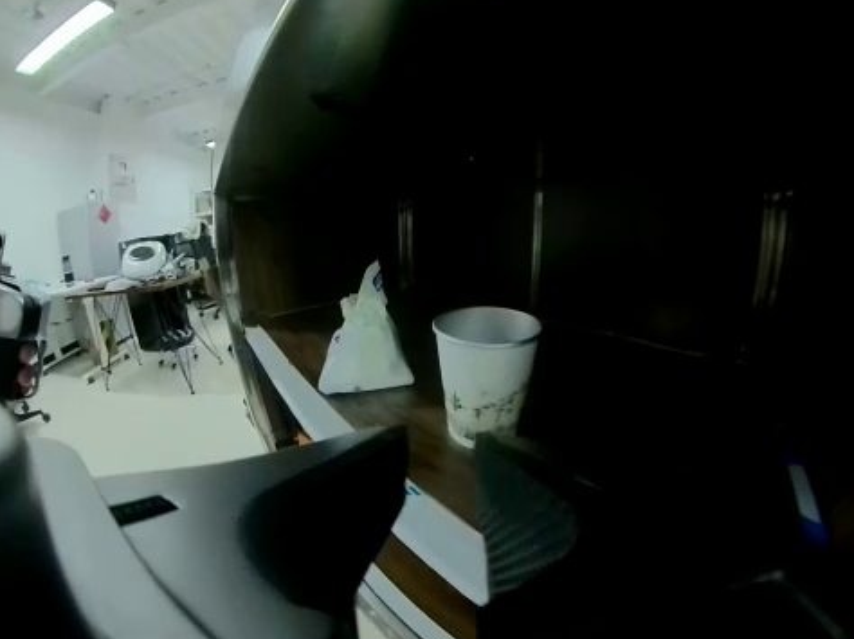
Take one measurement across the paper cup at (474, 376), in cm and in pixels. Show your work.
Real size ~ 5.5 cm
Endpoints: (442, 381), (531, 368)
Size in pixels = sqrt((531 - 442)**2 + (381 - 368)**2) = 90 px
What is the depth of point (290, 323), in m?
0.422
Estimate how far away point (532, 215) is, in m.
0.436
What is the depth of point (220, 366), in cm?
163.1
